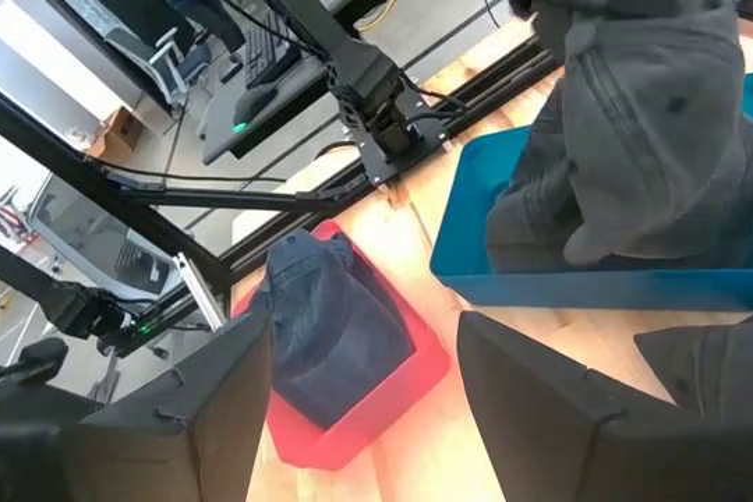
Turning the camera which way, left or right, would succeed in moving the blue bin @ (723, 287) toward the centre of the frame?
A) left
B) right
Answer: B
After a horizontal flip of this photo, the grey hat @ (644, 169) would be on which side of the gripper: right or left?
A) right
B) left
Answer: B
